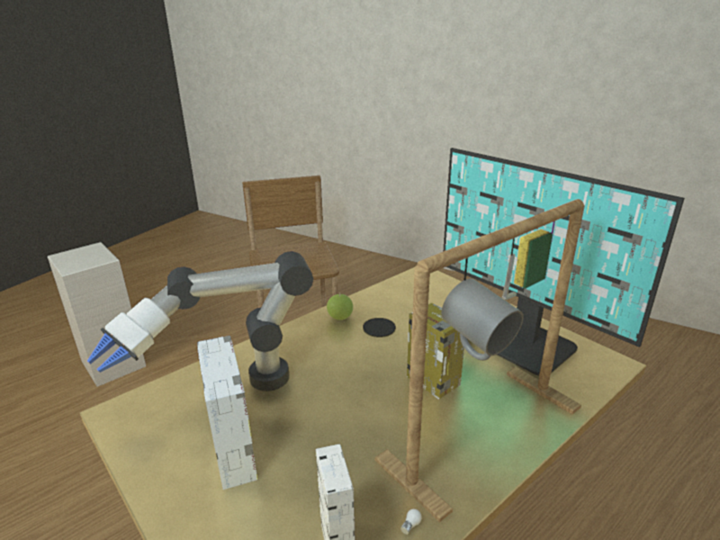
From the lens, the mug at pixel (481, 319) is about 27.6 inches away.
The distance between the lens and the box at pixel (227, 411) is 31.4 inches.
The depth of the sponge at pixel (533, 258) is 33.6 inches.
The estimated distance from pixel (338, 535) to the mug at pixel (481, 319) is 14.1 inches.
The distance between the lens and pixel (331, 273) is 101.9 inches.
